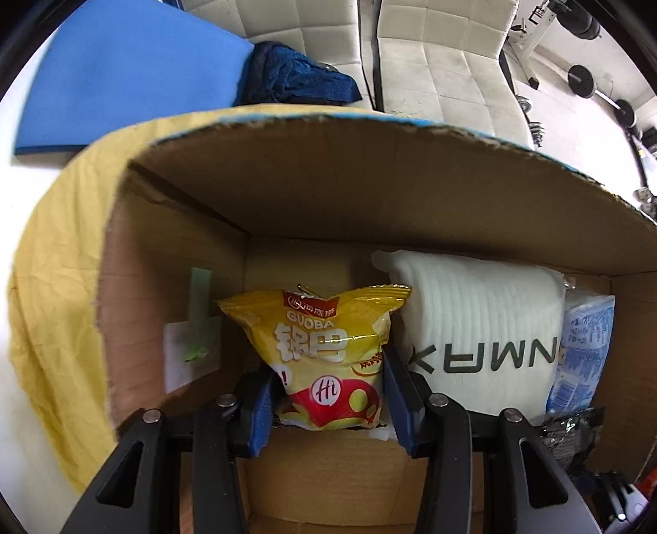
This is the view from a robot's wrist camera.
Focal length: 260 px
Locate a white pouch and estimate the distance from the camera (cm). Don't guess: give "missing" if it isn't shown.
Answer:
(480,333), 9.2 centimetres
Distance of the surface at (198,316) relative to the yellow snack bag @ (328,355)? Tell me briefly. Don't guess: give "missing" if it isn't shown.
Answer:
6.2 centimetres
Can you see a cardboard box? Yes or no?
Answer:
yes
